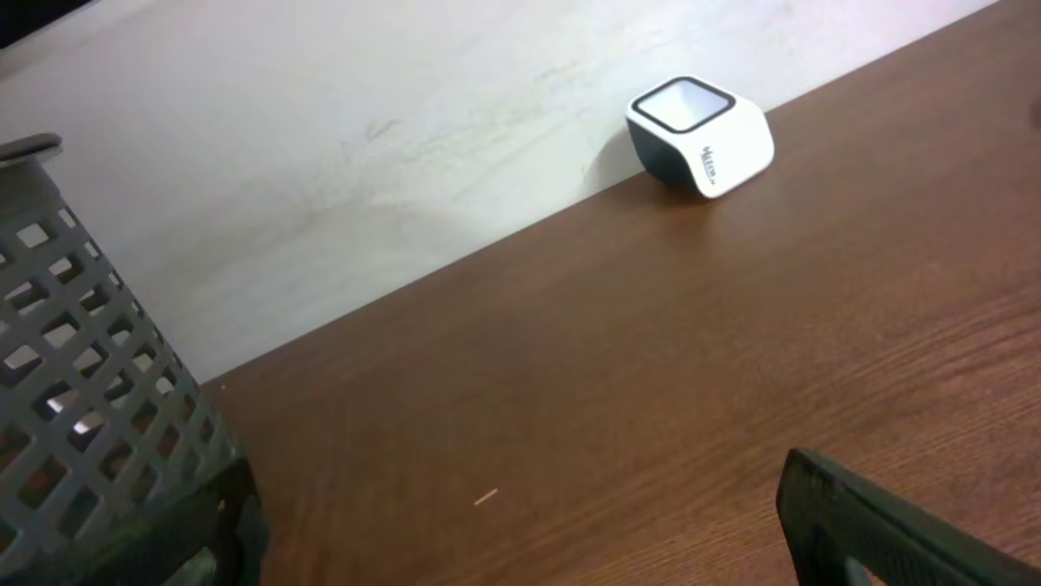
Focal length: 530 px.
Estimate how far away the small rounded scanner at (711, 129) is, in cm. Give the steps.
Actual span ≈ 11.7 cm
Edges: (642, 164), (756, 107)
Span in pixels = sqrt((756 - 642)^2 + (164 - 107)^2) = 127 px
Distance from the camera = focal length * actual span / span in pixels = 530 * 11.7 / 127 = 48.8 cm
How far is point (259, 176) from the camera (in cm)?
53.5
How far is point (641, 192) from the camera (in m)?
0.562
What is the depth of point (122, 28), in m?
0.462
